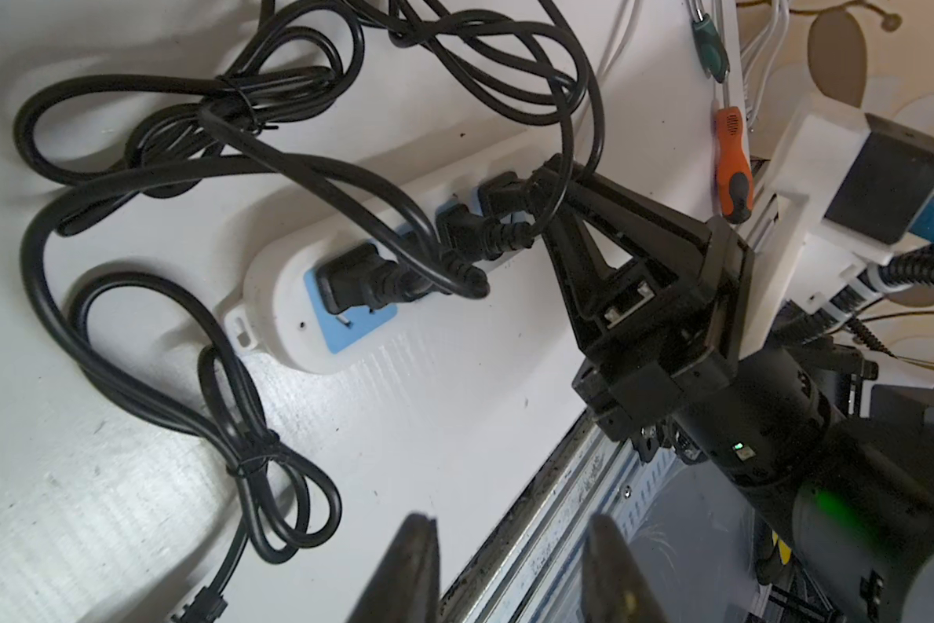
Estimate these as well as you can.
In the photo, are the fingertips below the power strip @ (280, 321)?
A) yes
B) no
A
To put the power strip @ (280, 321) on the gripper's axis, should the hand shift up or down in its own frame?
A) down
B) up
A
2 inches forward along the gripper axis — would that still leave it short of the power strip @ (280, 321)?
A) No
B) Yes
B
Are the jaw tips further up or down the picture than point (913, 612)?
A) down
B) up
B
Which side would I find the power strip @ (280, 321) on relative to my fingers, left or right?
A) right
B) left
B
